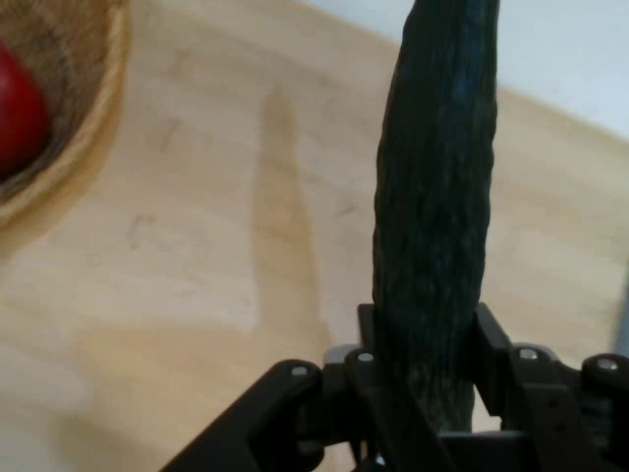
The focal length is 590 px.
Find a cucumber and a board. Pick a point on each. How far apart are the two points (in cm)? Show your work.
Cucumber: at (438, 216), depth: about 15.2 cm
Board: at (197, 255), depth: about 33.9 cm
Difference in the image plane: about 10.0 cm
Depth difference = 33.9 - 15.2 = 18.7 cm
Straight-line distance = sqrt(difference in the image plane^2 + depth difference^2) = sqrt(10.0^2 + 18.7^2) = 21.2 cm
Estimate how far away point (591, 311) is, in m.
0.372
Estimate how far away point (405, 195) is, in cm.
15.4
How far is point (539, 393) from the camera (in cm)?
11.3
